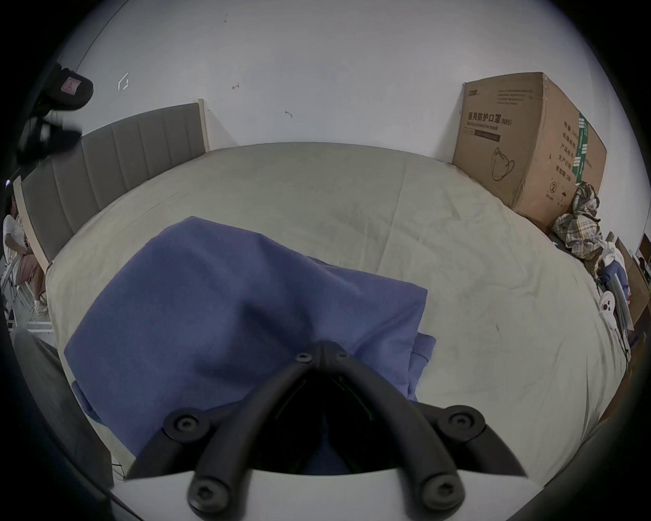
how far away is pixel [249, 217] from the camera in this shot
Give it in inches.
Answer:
10.1 inches
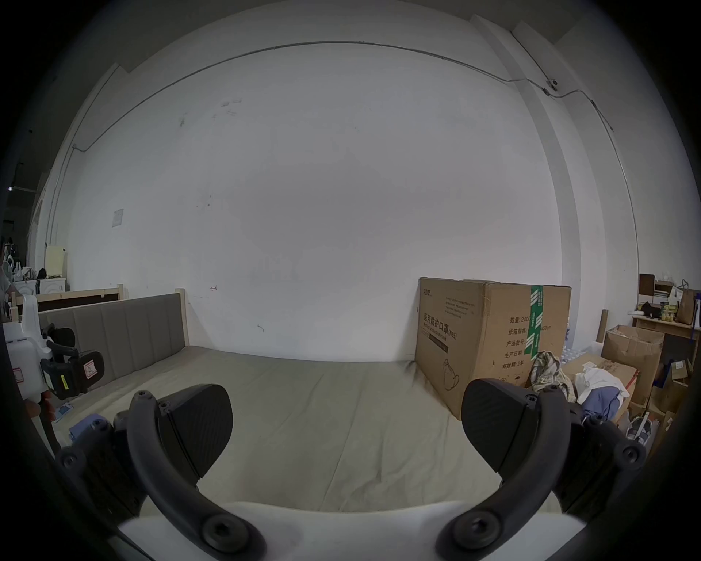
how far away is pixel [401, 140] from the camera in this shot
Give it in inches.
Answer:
43.4 inches
